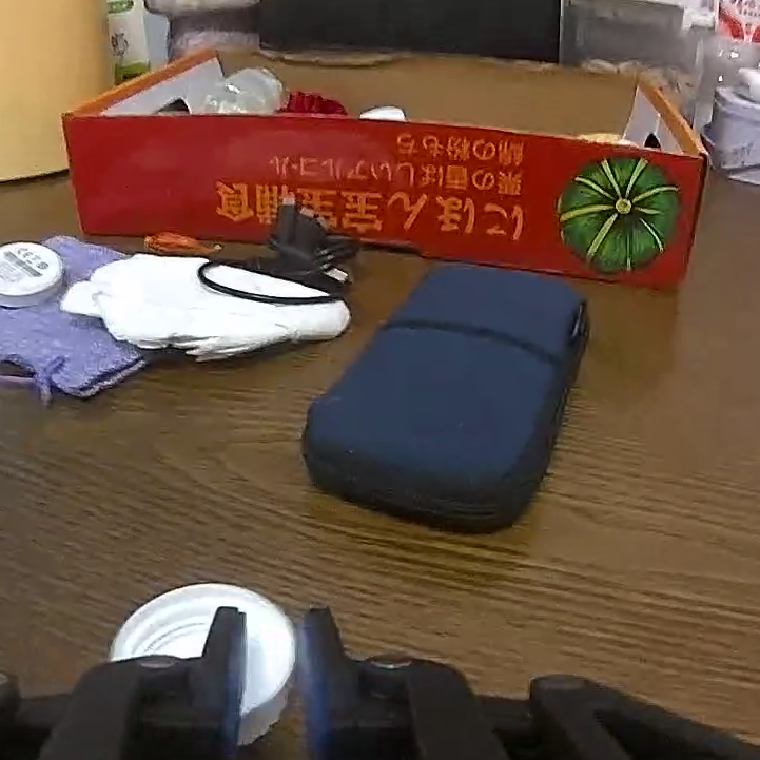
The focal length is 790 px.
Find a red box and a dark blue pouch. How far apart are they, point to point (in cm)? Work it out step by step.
Red box: at (495, 174), depth ≈ 33.0 cm
Dark blue pouch: at (443, 421), depth ≈ 22.1 cm
Offset in the image plane ≈ 12.4 cm
Depth offset = 33.0 - 22.1 = 10.9 cm
Distance = √(offset in the image plane² + depth offset²) = √(12.4² + 10.9²) = 16.5 cm
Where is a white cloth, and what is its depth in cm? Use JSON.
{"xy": [150, 301], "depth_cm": 30.1}
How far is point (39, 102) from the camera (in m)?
0.487
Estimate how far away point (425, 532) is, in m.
0.216
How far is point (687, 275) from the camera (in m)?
0.351
